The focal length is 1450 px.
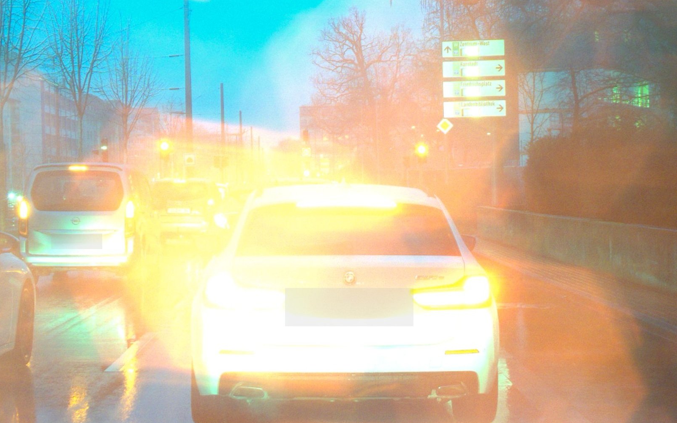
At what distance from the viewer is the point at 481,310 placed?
789cm

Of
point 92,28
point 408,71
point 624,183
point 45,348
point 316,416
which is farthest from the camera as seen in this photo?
point 408,71

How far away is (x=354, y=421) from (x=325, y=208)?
119 centimetres

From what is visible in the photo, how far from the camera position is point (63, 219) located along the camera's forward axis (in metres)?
20.4

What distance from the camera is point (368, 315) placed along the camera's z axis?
7.83m

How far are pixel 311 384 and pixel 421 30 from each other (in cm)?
3362

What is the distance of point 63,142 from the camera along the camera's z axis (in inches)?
805

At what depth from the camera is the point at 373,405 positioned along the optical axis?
7855 mm

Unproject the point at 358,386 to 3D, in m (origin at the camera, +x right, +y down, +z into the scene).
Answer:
(0.11, 0.94, 7.82)

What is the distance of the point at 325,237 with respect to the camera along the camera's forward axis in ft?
26.0

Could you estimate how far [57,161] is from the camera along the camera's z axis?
20.5 m

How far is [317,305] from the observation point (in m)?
7.91

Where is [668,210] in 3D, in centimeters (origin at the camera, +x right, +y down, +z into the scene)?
(536, -2, 2354)

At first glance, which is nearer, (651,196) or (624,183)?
(651,196)

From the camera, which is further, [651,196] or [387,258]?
[651,196]

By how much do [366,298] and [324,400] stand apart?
0.59m

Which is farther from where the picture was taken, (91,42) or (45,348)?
(91,42)

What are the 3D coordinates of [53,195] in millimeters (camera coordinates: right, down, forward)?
(-4034, -226, 20485)

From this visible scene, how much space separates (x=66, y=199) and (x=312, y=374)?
13.3 metres

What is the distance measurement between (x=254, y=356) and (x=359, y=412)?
63cm

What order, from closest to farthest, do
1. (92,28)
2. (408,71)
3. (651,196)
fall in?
(651,196)
(92,28)
(408,71)

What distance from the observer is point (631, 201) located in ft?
85.0

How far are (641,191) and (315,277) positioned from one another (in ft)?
56.9
